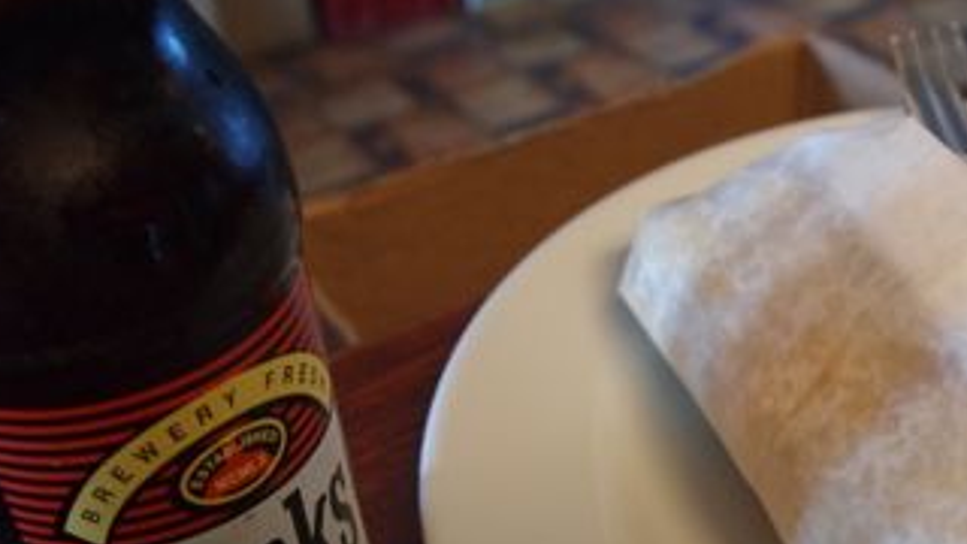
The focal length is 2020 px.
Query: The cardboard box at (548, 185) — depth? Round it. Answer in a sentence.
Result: The depth of the cardboard box at (548, 185) is 70 centimetres.
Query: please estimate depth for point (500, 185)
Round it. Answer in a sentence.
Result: Point (500, 185) is at a depth of 69 centimetres.
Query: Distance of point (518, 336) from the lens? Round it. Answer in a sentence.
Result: The distance from the camera to point (518, 336) is 48 centimetres.
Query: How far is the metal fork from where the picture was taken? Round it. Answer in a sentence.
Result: From where the picture was taken, the metal fork is about 53 centimetres away.
